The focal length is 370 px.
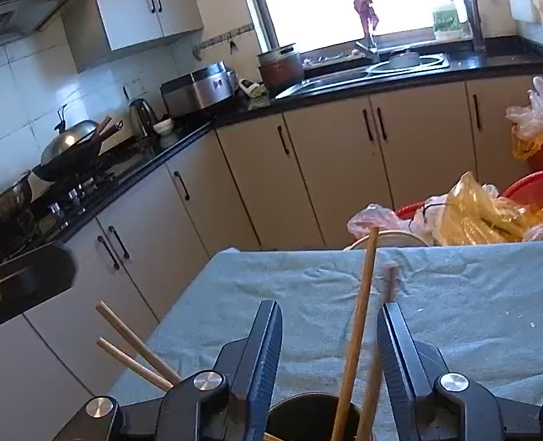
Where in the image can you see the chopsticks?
[356, 341]

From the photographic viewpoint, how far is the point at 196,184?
4.946 feet

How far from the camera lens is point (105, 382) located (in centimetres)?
101.8

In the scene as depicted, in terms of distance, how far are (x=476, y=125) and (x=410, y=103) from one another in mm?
257

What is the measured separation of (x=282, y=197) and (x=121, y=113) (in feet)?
3.199

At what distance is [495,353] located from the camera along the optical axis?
29.0 cm

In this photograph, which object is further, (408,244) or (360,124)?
(360,124)

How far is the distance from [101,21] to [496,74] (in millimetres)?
1593

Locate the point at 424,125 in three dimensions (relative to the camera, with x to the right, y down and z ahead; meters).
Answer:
(0.556, -0.354, 1.228)

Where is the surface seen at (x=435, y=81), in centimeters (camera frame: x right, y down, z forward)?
(56.2, -49.2, 112.3)

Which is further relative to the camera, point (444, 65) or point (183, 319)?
point (444, 65)

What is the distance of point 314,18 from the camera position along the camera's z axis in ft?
5.790

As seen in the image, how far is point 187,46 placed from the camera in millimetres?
2014

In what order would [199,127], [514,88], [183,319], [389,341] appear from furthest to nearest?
[199,127], [514,88], [183,319], [389,341]

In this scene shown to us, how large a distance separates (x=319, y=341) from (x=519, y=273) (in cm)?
25.4

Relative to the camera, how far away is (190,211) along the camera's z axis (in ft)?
4.823

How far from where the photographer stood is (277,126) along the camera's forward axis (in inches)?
58.47

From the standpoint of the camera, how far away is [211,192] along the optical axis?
1584 millimetres
